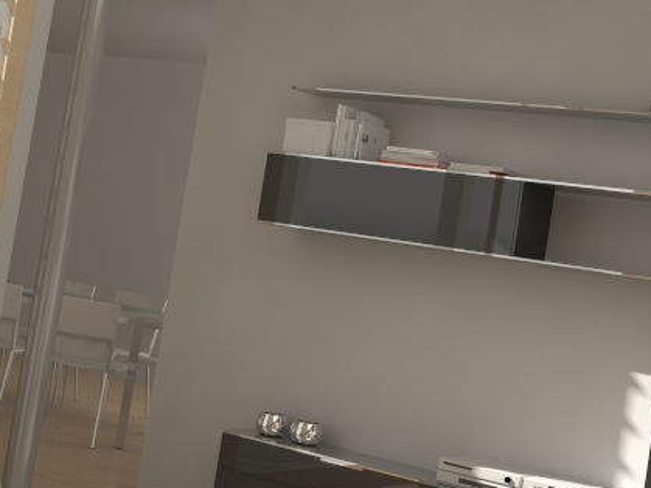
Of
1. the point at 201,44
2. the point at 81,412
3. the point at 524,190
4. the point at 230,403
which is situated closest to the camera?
the point at 524,190

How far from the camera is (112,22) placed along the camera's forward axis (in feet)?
32.5

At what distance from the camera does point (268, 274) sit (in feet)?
20.3

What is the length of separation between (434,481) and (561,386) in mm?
615

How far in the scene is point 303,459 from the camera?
18.5 ft

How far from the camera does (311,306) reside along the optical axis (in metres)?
6.04

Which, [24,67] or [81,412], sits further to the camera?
[81,412]

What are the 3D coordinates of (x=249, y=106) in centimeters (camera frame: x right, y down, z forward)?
(-35, -63, 633)

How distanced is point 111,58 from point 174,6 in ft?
10.5

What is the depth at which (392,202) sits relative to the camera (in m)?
5.53

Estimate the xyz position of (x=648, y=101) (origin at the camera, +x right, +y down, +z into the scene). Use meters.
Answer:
(1.24, -0.55, 5.32)

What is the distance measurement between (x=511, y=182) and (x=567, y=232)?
0.36 metres

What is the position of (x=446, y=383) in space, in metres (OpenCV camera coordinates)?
(0.49, 0.56, 5.66)

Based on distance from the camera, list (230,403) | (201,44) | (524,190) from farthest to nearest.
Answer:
(201,44)
(230,403)
(524,190)

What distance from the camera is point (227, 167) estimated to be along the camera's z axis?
6.36 meters

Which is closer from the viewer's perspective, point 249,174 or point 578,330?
point 578,330

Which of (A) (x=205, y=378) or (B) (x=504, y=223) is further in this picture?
(A) (x=205, y=378)

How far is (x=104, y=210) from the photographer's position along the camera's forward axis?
11751 millimetres

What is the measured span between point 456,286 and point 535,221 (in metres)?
0.50

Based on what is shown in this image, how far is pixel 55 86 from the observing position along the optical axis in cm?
1221

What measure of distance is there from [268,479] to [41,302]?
1186mm

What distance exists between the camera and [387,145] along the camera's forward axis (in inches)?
232

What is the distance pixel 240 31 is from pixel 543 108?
1.69 metres
